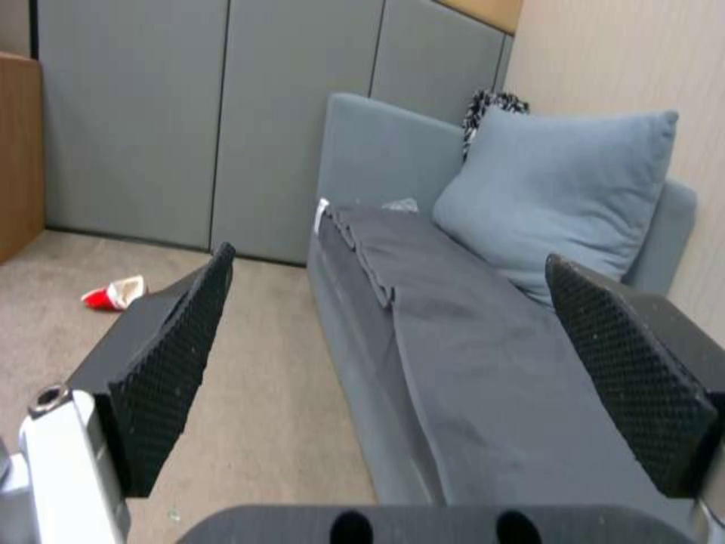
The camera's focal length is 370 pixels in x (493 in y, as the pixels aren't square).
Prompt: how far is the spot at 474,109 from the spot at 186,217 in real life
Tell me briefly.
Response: Just about 1.19 metres.

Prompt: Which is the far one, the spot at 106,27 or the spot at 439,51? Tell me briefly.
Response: The spot at 439,51 is more distant.

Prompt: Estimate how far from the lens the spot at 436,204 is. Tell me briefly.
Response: Looks like 1.31 metres.

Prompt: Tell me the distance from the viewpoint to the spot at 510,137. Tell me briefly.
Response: Looks like 1.13 metres.

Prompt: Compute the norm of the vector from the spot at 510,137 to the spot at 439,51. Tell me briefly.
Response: That's roughly 0.56 metres.

